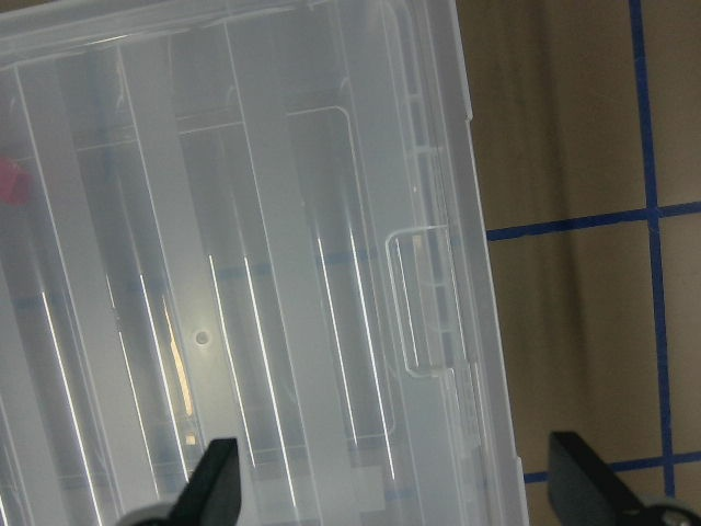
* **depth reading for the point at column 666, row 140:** 448 millimetres
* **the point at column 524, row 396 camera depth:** 481 millimetres
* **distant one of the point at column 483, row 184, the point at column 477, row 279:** the point at column 483, row 184
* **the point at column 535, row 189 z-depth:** 455 millimetres
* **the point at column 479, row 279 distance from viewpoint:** 285 millimetres
